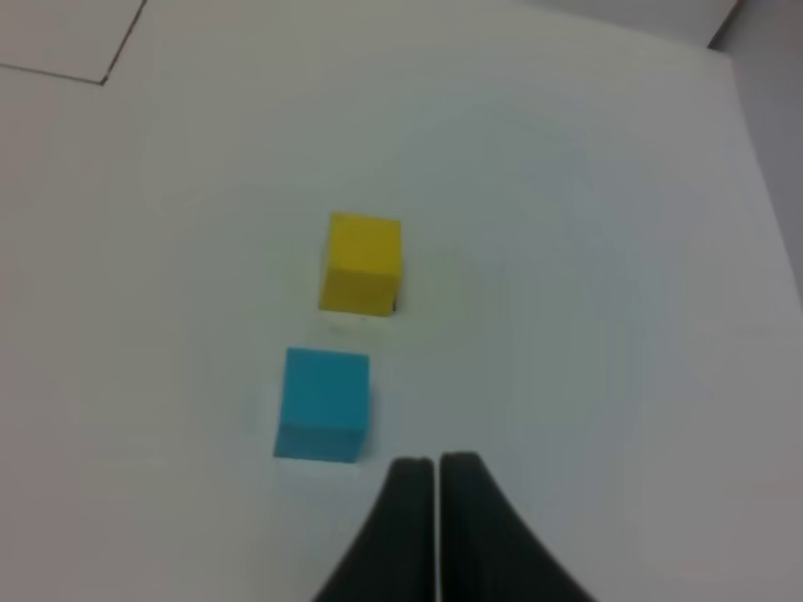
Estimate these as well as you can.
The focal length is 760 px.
Q: Compare the yellow cube at pixel column 364, row 247 with the blue cube at pixel column 324, row 395: which one is closer to the camera?
A: The blue cube
Q: Tell me how wide the blue cube at pixel column 324, row 395 is.
A: 40 millimetres
Q: From this photo, how wide is the yellow cube at pixel column 364, row 247?
A: 42 millimetres
